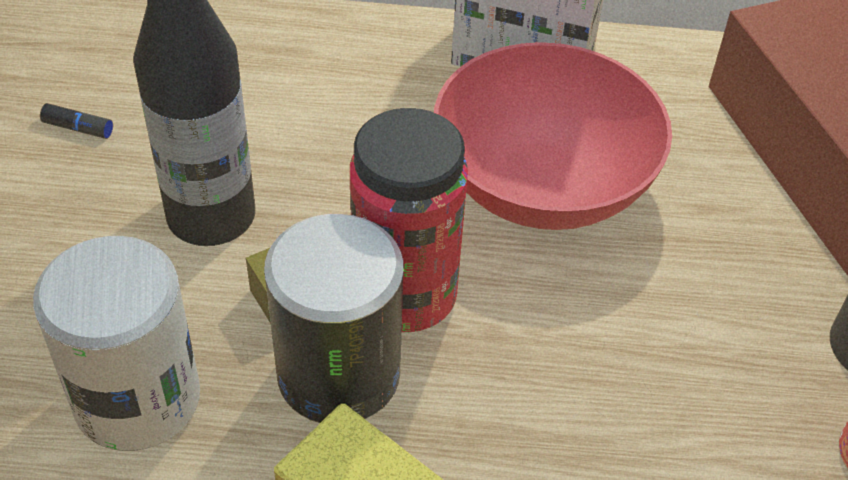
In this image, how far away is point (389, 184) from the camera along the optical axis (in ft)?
2.066

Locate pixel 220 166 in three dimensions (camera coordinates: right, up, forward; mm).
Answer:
(-124, 45, 722)

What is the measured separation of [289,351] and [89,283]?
11.1 cm

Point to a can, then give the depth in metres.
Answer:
(119, 341), 0.593 metres

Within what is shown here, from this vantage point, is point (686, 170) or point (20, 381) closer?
point (20, 381)

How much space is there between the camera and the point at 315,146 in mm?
834

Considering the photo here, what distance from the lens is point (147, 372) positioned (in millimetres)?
620

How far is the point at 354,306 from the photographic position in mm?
609

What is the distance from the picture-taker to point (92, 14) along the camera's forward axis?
91.8 centimetres

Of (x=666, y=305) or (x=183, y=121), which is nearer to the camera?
(x=183, y=121)

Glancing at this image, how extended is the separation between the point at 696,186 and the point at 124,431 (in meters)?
0.418

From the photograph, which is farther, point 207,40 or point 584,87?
point 584,87

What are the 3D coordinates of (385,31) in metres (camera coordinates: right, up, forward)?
(-0.030, 0.162, 0.916)

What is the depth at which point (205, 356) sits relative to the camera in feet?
2.354

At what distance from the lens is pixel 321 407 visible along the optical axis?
671 millimetres

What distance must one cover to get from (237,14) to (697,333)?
43.5 centimetres

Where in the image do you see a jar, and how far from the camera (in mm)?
(415, 203), 641 mm

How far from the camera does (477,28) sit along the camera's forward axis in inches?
33.81

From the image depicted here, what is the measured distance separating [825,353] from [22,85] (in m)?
0.589
